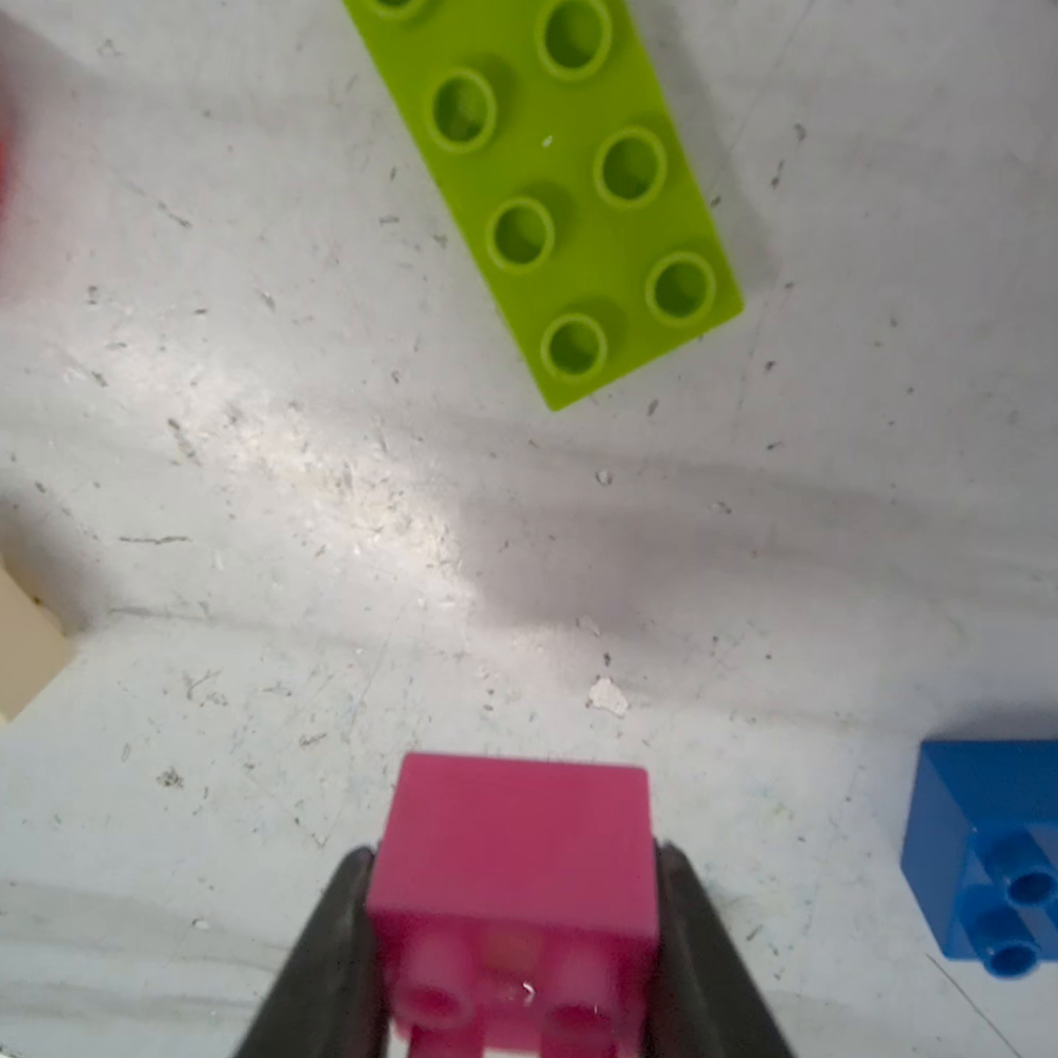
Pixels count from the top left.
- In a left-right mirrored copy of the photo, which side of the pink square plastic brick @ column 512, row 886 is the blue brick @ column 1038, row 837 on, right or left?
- Left
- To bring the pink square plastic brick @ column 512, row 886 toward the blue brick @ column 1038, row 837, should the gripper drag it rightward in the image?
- Yes
